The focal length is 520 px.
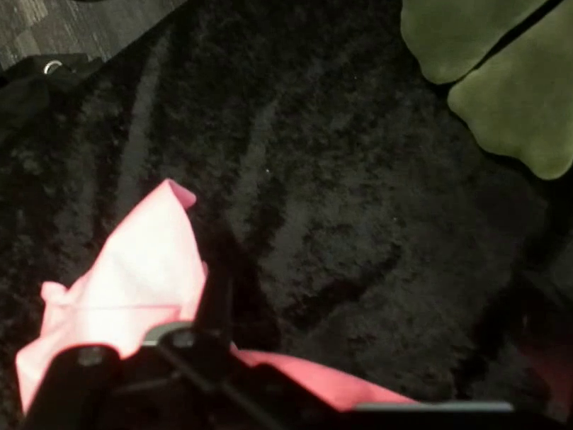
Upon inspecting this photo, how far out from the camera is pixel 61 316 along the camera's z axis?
270mm

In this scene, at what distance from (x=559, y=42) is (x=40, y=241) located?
11.60 inches

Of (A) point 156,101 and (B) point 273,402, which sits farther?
(A) point 156,101

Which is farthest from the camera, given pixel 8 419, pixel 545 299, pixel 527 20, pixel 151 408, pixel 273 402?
pixel 8 419

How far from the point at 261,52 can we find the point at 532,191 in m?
0.161

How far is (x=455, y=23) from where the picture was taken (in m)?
0.251

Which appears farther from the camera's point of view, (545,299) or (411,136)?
(411,136)

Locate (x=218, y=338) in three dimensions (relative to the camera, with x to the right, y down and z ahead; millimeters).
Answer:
(-16, 29, 121)

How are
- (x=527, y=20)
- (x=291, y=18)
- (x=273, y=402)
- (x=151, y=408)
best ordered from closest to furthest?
1. (x=273, y=402)
2. (x=151, y=408)
3. (x=527, y=20)
4. (x=291, y=18)

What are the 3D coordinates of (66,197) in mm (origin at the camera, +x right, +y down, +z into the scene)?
(-132, -11, 309)

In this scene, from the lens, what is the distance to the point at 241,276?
0.952ft

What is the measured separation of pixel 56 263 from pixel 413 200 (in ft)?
0.692

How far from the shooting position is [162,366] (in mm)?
109

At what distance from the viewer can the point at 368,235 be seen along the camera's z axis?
27.5 centimetres

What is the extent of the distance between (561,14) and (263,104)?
5.86 inches

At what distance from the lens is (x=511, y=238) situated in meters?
0.257

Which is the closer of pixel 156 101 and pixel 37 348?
pixel 37 348

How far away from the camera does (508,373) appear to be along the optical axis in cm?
25.4

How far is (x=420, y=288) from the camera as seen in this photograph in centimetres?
26.7

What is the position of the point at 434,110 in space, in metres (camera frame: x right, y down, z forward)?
(0.076, -0.054, 0.270)

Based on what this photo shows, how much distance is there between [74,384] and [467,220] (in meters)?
0.213

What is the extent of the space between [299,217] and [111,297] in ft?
0.355

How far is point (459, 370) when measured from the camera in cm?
25.9
